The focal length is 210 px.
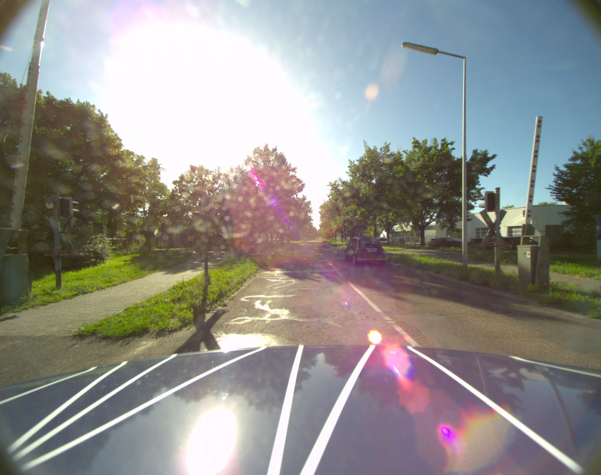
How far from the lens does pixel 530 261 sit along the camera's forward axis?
17.3ft

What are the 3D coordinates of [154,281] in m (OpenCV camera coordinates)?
(-5.78, 1.63, 8.30)

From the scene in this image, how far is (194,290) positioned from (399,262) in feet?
33.3

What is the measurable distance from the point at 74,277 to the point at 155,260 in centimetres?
665

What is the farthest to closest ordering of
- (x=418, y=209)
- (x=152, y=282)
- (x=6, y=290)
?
(x=418, y=209) > (x=152, y=282) > (x=6, y=290)

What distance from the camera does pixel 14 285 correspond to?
5021mm

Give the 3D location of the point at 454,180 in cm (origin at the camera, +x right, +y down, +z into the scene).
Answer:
(1588, -613, 2192)

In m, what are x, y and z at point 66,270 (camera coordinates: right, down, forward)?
(-11.31, 1.48, 10.17)

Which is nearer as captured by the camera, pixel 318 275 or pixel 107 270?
pixel 318 275

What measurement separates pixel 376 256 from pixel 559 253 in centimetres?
1509

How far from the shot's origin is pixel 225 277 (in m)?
7.90

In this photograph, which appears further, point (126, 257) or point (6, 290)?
point (126, 257)

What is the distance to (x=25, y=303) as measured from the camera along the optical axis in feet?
17.0

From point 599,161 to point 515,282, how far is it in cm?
1934

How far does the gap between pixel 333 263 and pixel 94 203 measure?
18.9 meters

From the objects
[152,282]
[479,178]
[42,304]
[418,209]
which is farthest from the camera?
[418,209]

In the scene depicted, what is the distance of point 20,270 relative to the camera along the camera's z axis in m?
5.14

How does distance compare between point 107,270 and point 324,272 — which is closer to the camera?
point 324,272

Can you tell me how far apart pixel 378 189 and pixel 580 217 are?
14.6 metres

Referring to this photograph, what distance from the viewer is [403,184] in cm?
2073

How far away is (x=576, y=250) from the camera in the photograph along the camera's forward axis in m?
14.8

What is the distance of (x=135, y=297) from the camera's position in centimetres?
613

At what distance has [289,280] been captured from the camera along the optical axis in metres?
8.38
